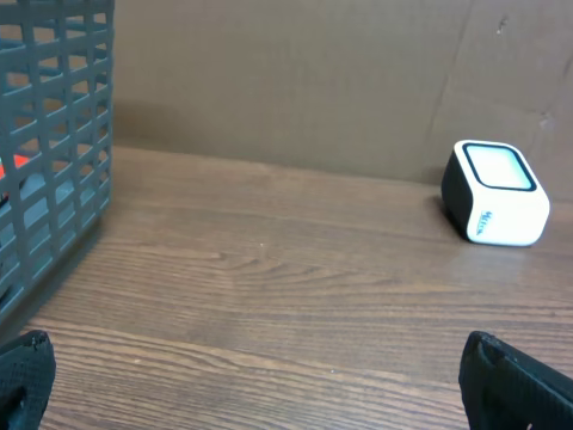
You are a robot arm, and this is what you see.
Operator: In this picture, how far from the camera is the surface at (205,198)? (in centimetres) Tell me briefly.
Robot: The distance between the lens and the surface at (205,198) is 50.3 centimetres.
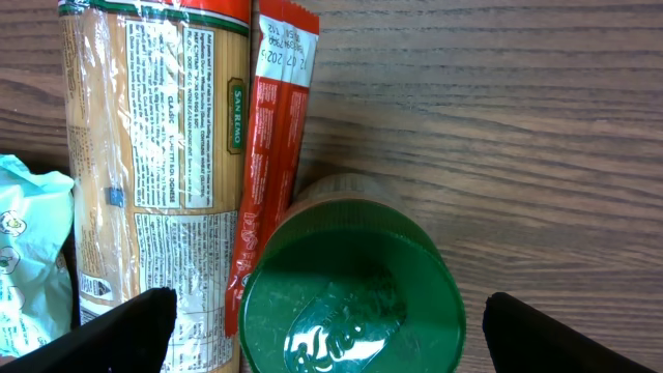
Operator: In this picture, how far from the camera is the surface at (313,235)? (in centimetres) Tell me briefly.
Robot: The distance between the lens and the surface at (313,235) is 9.2 centimetres.
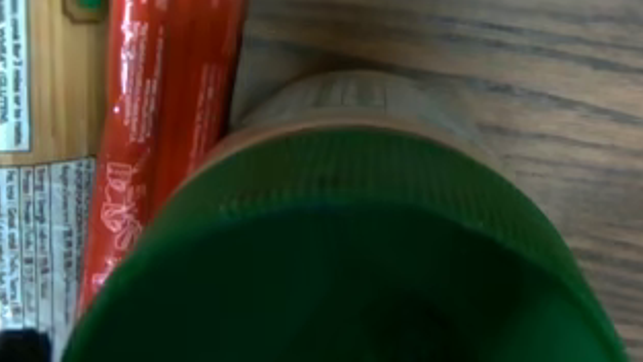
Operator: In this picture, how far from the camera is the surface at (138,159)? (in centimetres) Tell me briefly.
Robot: The distance between the lens and the surface at (138,159) is 13.4 centimetres.
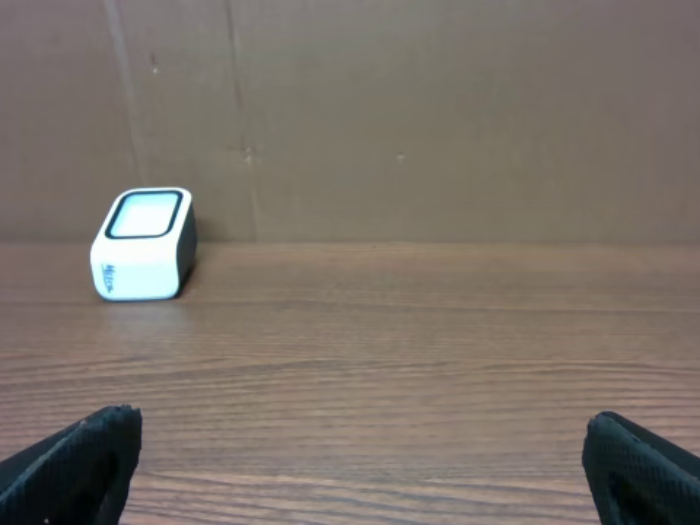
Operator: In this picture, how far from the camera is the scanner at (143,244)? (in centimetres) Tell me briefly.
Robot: The distance between the lens and the scanner at (143,244) is 49.3 centimetres.
